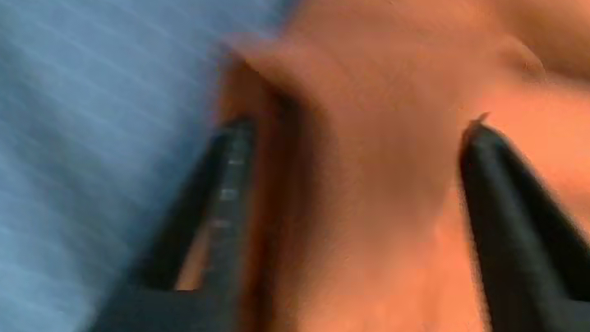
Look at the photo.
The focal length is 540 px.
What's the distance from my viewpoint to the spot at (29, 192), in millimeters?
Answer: 132 mm
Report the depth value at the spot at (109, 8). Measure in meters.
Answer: 0.124 m
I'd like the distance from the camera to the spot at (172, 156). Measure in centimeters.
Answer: 14.1 cm
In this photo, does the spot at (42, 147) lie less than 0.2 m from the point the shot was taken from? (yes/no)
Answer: yes
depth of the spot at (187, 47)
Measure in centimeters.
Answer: 13.5 cm
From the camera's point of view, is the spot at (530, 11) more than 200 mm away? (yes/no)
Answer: no
